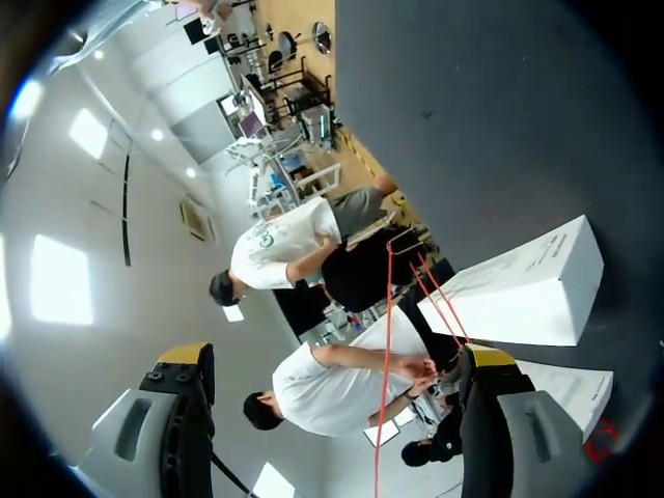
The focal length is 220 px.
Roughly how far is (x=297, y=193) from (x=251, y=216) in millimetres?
2316

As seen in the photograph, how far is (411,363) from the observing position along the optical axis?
65.8cm

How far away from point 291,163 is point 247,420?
478.1cm

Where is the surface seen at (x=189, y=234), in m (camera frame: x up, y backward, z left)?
(0.313, -3.020, 2.467)

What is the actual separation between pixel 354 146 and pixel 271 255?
5.438 ft

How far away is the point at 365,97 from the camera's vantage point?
33.4 centimetres

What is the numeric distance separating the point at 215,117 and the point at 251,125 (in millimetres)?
3394

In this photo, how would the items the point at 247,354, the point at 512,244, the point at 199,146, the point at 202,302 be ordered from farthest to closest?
the point at 199,146, the point at 247,354, the point at 202,302, the point at 512,244

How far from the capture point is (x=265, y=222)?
1.264 metres

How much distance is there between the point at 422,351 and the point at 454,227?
22.50 inches

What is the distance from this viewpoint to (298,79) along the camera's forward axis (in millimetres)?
2175

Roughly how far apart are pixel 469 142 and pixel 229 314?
12.385 feet

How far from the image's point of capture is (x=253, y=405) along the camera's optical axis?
0.791m

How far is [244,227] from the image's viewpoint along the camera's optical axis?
4646 millimetres

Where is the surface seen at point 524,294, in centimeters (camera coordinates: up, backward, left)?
(-3.1, -12.0, -14.2)

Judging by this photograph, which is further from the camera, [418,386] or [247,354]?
[247,354]

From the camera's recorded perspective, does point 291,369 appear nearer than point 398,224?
Yes

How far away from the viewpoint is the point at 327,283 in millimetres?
1358

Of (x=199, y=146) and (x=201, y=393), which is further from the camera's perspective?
(x=199, y=146)

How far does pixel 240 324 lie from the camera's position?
338.1 cm

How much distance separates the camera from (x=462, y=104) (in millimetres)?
180

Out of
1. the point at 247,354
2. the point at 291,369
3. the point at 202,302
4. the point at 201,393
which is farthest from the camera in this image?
the point at 247,354

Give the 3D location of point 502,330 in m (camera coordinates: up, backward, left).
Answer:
(-0.074, -0.158, -0.160)
